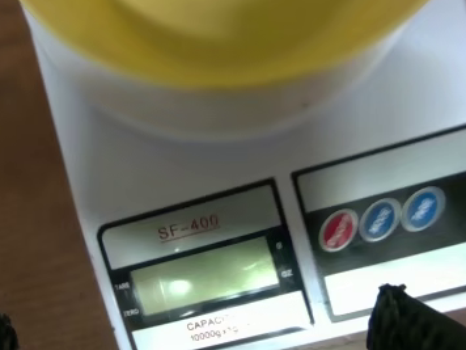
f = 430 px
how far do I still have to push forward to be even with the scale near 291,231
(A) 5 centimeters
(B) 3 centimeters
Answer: (A) 5 centimeters
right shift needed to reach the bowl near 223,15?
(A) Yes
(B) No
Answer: (A) Yes
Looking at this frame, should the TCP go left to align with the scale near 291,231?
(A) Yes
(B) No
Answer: (B) No
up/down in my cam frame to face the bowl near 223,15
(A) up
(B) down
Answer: (A) up
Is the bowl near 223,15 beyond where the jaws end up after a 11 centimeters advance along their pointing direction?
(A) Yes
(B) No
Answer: (B) No
